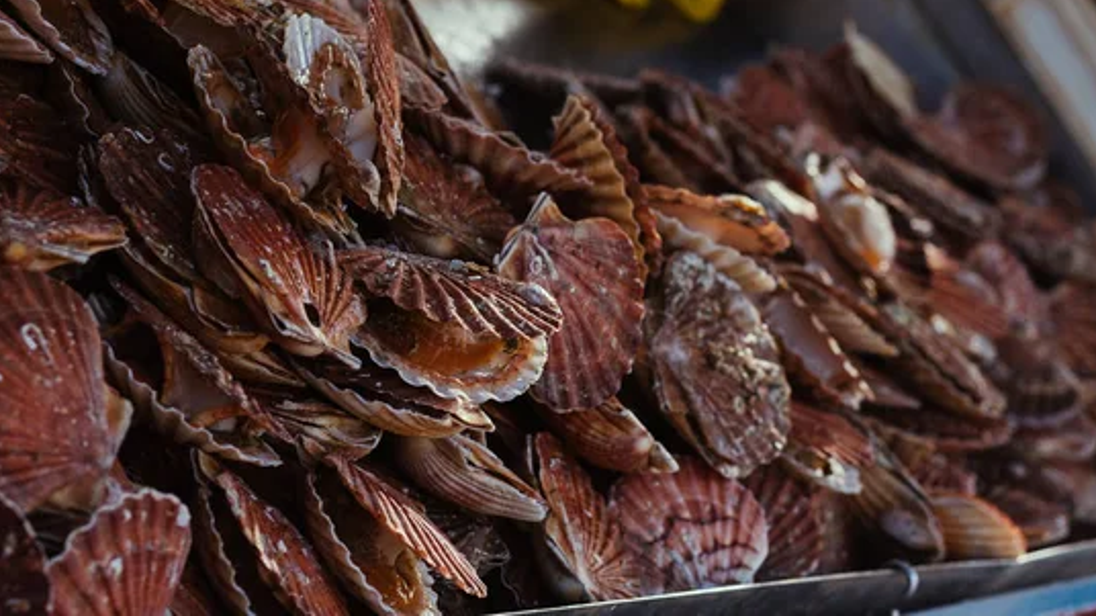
### Range to the scallop shell seen at 716,369 in inches? Roughly is fine.
36

### Range to the surface at 162,252 in inches? Roughly is fine.
29

### Range to the surface at 262,310 in inches? Roughly is fine.
29

### Range to the surface at 816,350 in inches? Roughly is fine.
40

### Range to the surface at 671,377 in inches? Roughly is fine.
35

